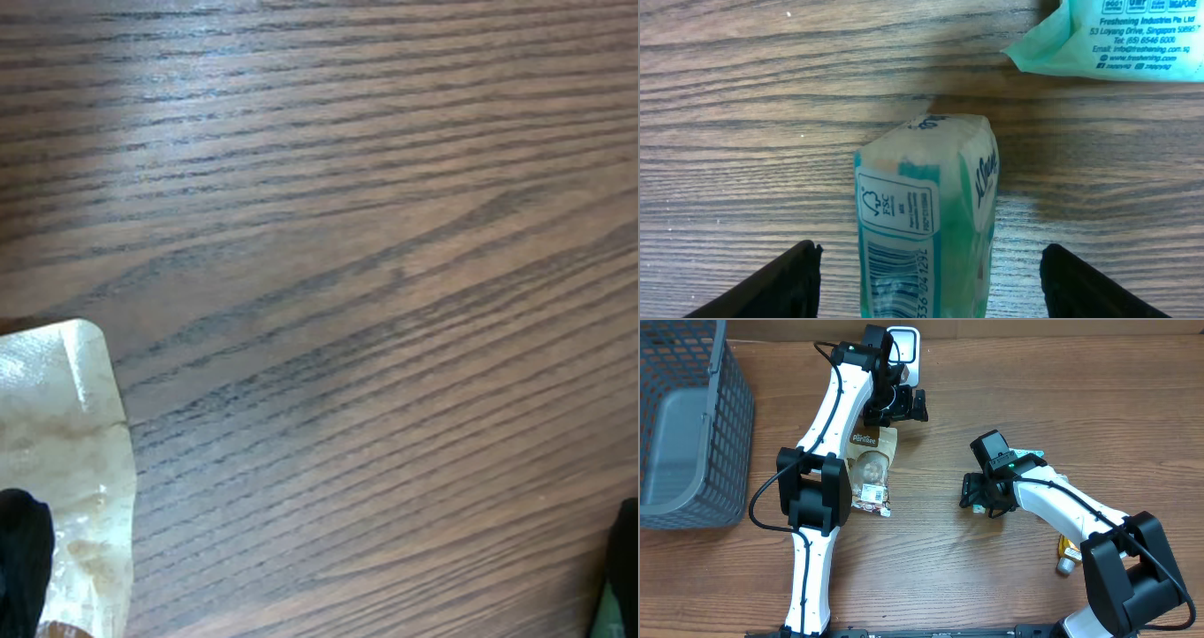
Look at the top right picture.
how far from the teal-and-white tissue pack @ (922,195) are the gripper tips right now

roughly 4.1 centimeters

